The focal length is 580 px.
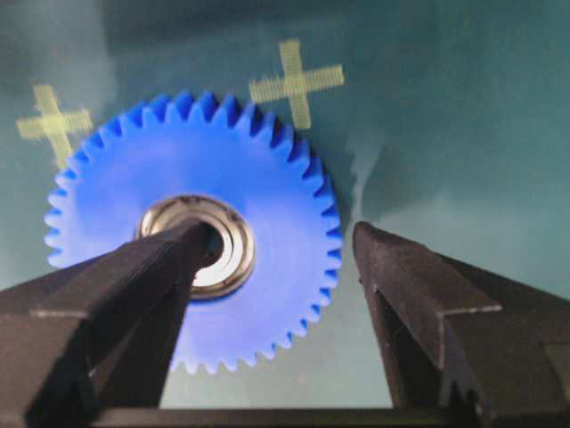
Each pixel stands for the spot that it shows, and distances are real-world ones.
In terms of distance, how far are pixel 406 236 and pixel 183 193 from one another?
0.230 feet

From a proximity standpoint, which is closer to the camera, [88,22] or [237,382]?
[88,22]

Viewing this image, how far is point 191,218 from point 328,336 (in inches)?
2.59

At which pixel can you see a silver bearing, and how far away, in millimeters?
(233, 259), 166 millimeters

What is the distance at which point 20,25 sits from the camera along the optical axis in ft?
0.52

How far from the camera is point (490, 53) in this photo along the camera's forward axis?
0.515ft

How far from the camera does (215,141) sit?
150mm

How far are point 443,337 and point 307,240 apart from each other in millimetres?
71

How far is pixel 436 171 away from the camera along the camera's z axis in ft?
0.56

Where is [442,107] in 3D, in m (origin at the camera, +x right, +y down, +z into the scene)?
(0.045, -0.032, 0.163)

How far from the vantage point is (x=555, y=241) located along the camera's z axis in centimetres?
17.8

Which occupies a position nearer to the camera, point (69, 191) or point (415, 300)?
point (415, 300)

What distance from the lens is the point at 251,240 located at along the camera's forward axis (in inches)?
6.40

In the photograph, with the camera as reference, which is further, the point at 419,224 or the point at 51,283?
the point at 419,224

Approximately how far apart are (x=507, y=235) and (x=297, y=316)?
7.0 centimetres

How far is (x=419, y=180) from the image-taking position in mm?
172

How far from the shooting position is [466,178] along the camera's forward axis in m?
0.17

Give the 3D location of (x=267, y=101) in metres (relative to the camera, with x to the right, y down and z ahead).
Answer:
(-0.004, -0.034, 0.164)
